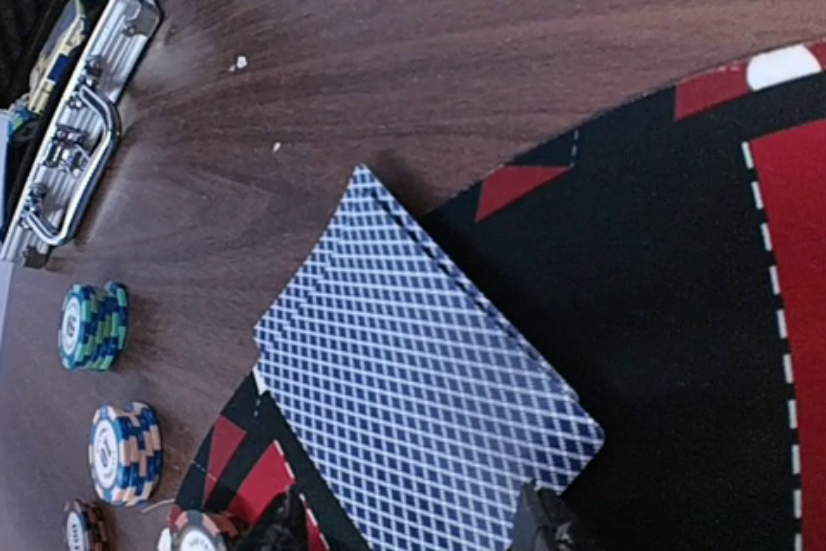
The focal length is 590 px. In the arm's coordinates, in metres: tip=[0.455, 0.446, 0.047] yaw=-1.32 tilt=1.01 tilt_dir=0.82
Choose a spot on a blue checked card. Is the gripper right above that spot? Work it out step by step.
Blue checked card: pixel (424, 408)
Spot straight below the gripper: (482, 503)
Offset right in the image ≈ -0.013 m
Offset up in the image ≈ 0.020 m
Image right, in the arm's axes = (cos(yaw), sin(yaw)) = (cos(-1.32), sin(-1.32)) = (0.248, -0.969)
Image up, in the arm's axes = (-sin(yaw), cos(yaw)) = (0.969, 0.248)
Move = offset right × image right + offset up × image up = -0.013 × (0.248, -0.969) + 0.020 × (0.969, 0.248) = (0.016, 0.018) m
Goal = tip + move = (0.455, 0.446) + (0.016, 0.018) = (0.471, 0.464) m
Distance to move = √(0.016² + 0.018²) = 0.024 m
Lined up (within 0.02 m)? 0.024 ≥ 0.02, so no
